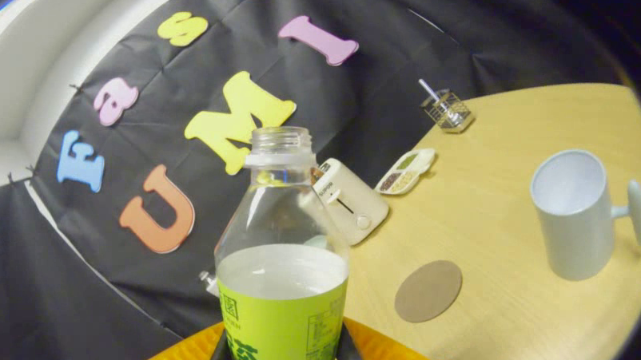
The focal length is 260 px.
**Find the distance between the spot at [179, 192] and the spot at [165, 66]. Give it in centimeters. Round it. Digits only.**
58

**Determine whether the spot at [165, 104] is positioned farther from the camera than the spot at [380, 339]. Return a boolean.**
True

**Estimate the camera's range to the spot at [121, 287]. Give it in centimeters. Round it. Digits only.**
67

**What distance is there between the spot at [165, 104] and the spot at [331, 120]? Give it in centimeters. Round it. Digits only.**
60

**Is it the spot at [165, 66] or the spot at [336, 183] that's farther from the camera?**
spot at [165, 66]

**depth of the spot at [179, 192]
Give it in centimeters. Round it. Digits only.**
79

**Along the viewing direction, how far away is the spot at [331, 120]? Give it in centimeters. Round it. Digits only.**
81

**Straight-line distance, the spot at [380, 339] to the spot at [121, 287]? Give it in centimeters. Round it. Digits only.**
104

